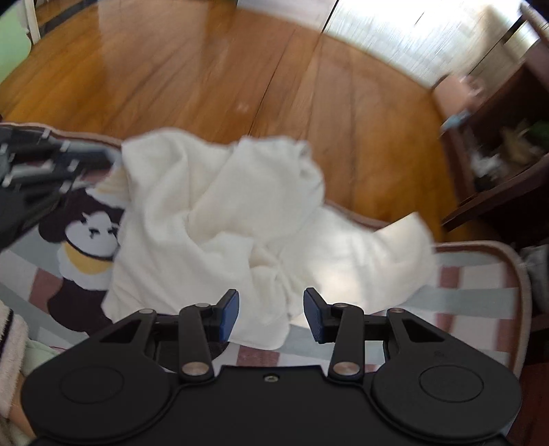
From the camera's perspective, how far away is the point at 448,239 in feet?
1.865

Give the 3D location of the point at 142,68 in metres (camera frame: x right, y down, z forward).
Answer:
(-0.350, -0.467, 0.523)

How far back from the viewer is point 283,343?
38.5 centimetres

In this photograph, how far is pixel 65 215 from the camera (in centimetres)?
36.4

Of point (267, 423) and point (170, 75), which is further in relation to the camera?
point (170, 75)

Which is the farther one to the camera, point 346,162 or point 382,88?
point 382,88

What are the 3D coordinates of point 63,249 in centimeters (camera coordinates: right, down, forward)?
(-36.6, 1.7, 34.6)

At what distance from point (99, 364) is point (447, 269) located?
2.125ft

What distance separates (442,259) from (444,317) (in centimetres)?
14.1

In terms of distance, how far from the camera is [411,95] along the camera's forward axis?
804 millimetres

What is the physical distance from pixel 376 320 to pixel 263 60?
79.1 centimetres

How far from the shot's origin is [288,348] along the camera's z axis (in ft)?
1.263

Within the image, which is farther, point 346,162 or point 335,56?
point 335,56

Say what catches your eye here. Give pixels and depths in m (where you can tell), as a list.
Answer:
- crumpled white garment [240, 213]
- striped fuzzy cloth [10, 343]
- wooden floor [206, 69]: 0.567 m

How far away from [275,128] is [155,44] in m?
0.520

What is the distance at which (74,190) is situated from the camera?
15.06 inches

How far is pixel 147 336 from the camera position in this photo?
71 millimetres

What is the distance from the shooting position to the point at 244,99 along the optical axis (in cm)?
55.2
